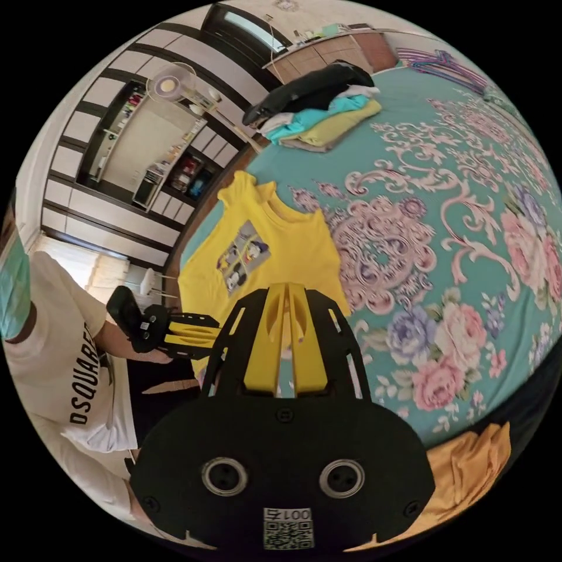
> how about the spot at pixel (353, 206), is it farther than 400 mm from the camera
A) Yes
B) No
B
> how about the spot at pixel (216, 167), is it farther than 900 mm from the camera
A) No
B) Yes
B
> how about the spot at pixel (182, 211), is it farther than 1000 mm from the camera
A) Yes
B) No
A
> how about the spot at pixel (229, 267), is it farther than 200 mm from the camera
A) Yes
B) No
A
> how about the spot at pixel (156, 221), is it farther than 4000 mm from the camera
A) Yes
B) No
B
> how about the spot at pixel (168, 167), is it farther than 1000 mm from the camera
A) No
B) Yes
B
